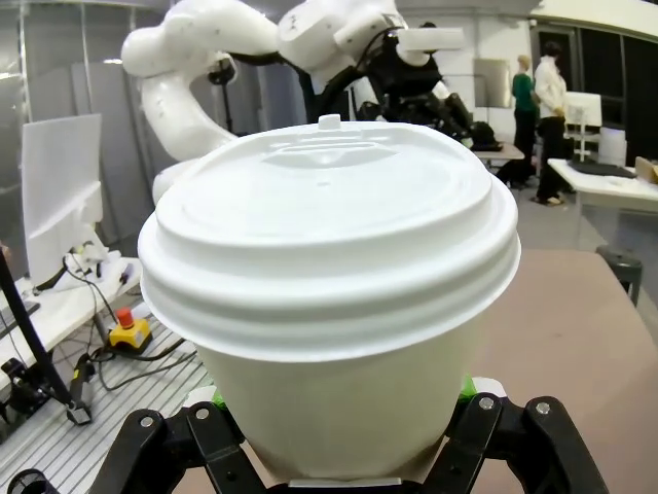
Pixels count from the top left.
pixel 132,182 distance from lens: 3244 millimeters
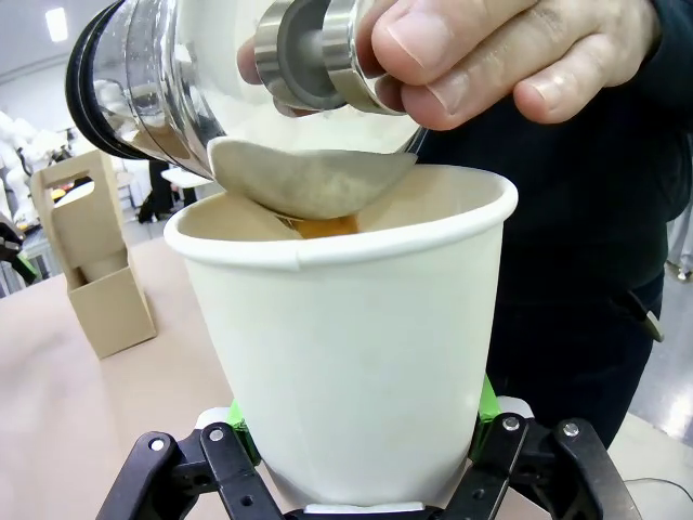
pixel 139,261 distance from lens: 668 millimeters
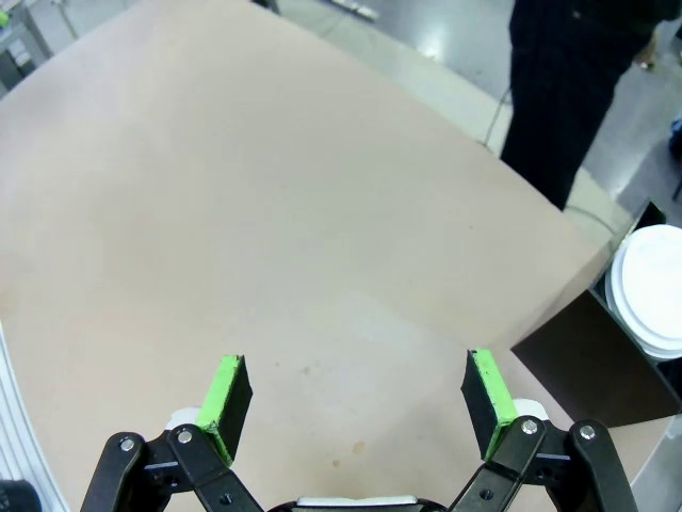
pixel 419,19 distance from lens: 1993 millimeters
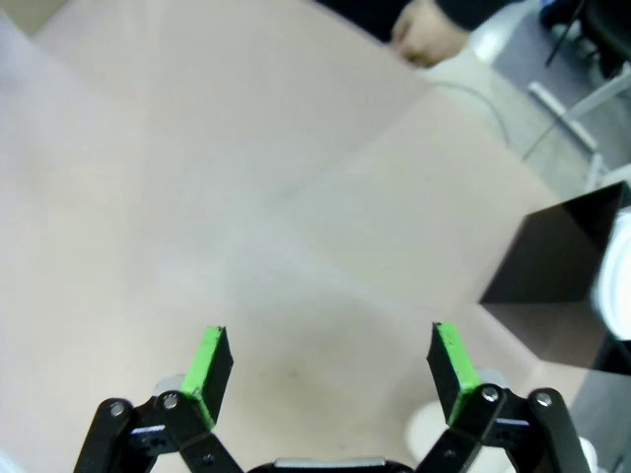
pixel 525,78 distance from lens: 1417 millimeters
